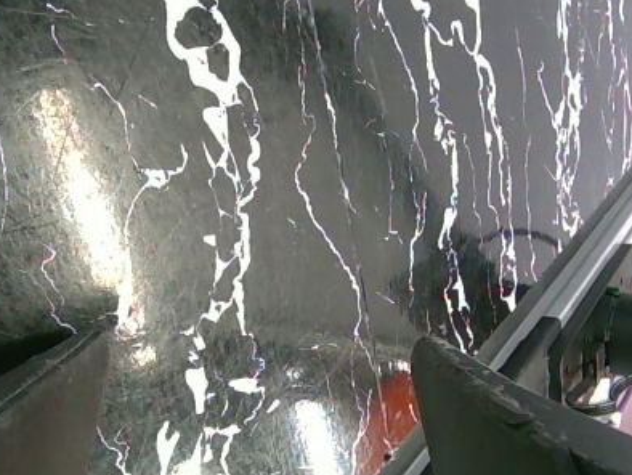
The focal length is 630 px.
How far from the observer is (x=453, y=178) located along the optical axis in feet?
0.978

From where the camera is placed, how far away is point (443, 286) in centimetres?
29.6

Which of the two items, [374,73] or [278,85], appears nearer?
[278,85]

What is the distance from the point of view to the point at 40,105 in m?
0.136

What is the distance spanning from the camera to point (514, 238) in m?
0.362

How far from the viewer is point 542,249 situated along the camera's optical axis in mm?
402

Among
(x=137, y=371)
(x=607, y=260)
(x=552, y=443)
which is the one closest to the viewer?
(x=552, y=443)

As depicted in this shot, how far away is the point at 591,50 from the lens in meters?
0.457

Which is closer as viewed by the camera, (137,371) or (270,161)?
(137,371)

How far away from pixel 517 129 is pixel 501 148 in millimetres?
25

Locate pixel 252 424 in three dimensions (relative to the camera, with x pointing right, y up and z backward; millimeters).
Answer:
(-20, -60, -195)

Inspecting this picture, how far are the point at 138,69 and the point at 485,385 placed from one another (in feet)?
0.364

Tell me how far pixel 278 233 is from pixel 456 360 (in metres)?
0.089

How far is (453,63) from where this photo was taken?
0.963 feet

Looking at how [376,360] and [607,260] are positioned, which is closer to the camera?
[376,360]

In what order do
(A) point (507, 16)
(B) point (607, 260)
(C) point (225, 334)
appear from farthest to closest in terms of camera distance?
(B) point (607, 260), (A) point (507, 16), (C) point (225, 334)

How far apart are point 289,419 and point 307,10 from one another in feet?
0.447

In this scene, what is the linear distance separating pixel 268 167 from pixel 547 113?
257mm

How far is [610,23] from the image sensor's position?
493mm

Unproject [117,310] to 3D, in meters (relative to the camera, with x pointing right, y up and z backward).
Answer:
(-0.050, -0.018, -0.154)

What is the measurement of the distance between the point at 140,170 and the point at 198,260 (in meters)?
0.031

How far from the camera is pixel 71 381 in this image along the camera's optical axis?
123 millimetres

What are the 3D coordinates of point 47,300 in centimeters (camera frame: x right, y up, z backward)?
(-6.2, -1.5, -13.8)
